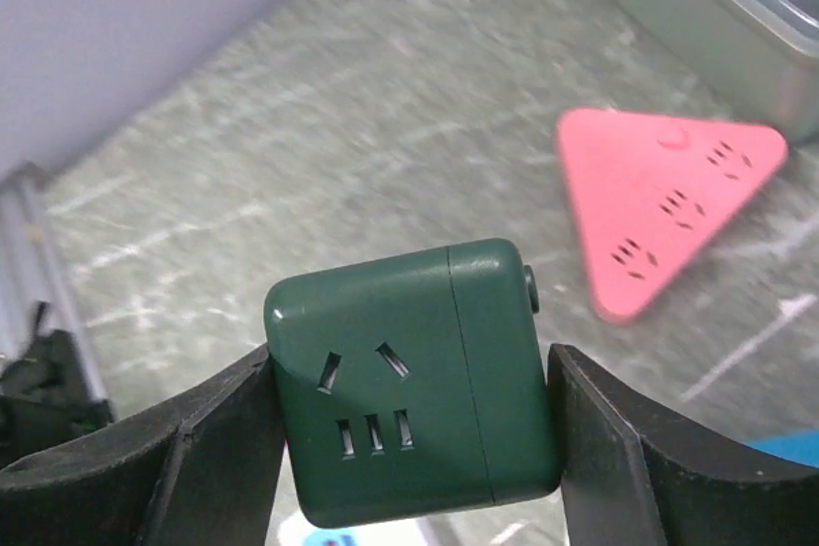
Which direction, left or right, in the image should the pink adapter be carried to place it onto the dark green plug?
Left

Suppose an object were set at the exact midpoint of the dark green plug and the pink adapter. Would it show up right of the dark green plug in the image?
Yes

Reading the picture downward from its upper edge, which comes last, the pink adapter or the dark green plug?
The dark green plug

